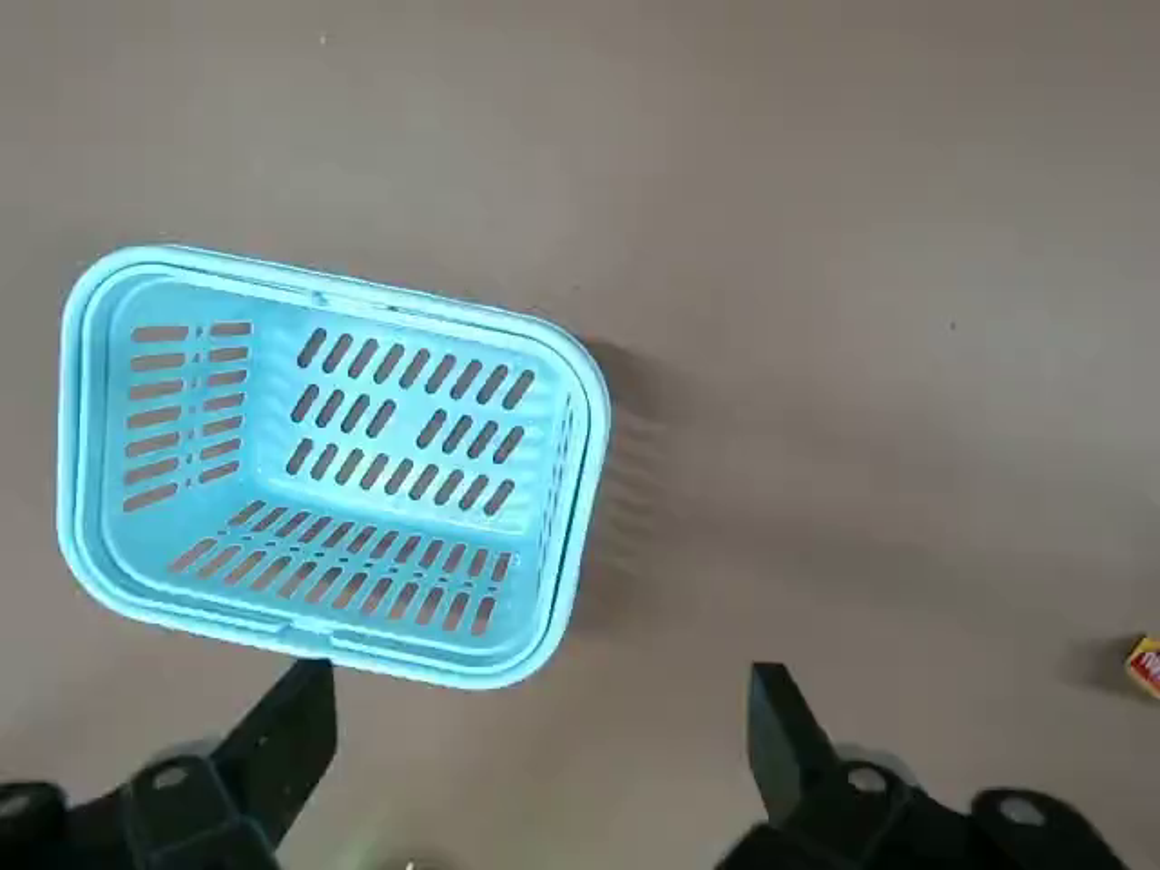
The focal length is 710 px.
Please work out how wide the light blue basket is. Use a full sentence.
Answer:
The width of the light blue basket is 32.2 centimetres.
